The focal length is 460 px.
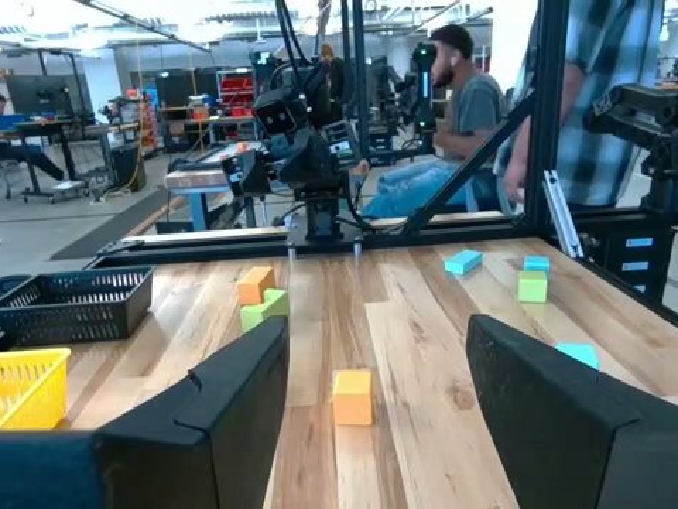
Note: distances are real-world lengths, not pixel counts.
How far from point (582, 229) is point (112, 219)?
12.607 ft

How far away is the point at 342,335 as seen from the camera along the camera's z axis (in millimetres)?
501

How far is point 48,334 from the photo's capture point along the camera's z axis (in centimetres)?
50.5

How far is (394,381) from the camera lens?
0.42 meters

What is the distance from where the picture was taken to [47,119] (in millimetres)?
4095

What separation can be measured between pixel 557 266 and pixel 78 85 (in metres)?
4.55

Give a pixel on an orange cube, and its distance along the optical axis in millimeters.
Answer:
(352,396), 356 millimeters

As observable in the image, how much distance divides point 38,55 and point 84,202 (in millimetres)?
1331

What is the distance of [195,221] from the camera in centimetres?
171.3

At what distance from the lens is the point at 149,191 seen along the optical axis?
4.58 m

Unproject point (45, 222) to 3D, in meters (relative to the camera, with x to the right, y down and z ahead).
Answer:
(-2.513, -0.271, 3.917)

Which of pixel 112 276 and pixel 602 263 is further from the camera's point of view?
pixel 602 263

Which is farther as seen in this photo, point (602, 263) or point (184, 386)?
point (602, 263)

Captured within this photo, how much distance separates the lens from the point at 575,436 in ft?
0.21

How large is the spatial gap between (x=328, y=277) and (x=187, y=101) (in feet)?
12.84

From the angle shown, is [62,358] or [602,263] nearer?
[62,358]

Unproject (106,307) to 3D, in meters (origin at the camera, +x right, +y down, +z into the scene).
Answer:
(-0.252, 0.058, 0.496)

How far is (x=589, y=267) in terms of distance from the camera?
2.064ft
